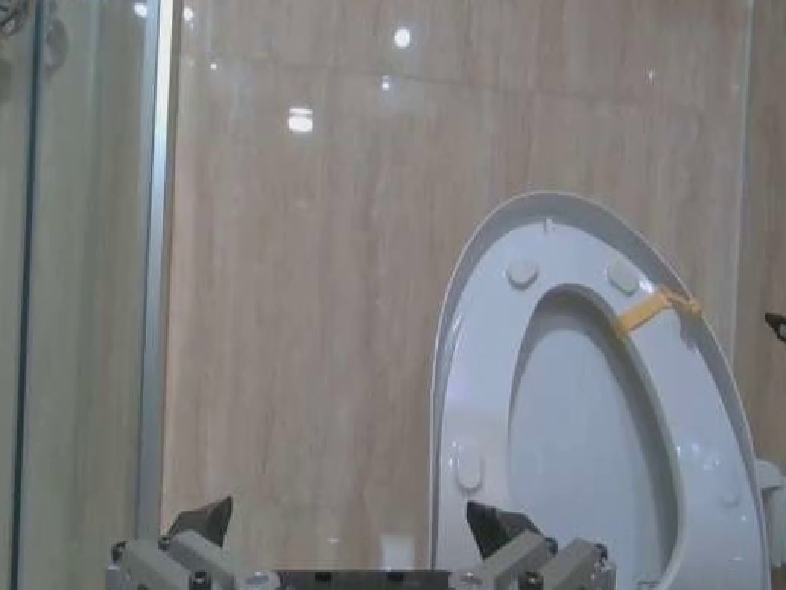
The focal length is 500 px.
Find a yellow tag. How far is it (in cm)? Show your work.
Pixel: (663, 300)
Endpoints: (619, 316), (690, 298)
Span in pixels = sqrt((690 - 619)**2 + (316 - 298)**2) = 73 px
True span ~ 9.0 cm
Depth = focal length * true span / span in pixels = 500 * 9.0 / 73 = 61.6 cm
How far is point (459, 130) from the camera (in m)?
0.89
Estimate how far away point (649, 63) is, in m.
0.92
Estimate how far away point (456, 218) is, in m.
0.89
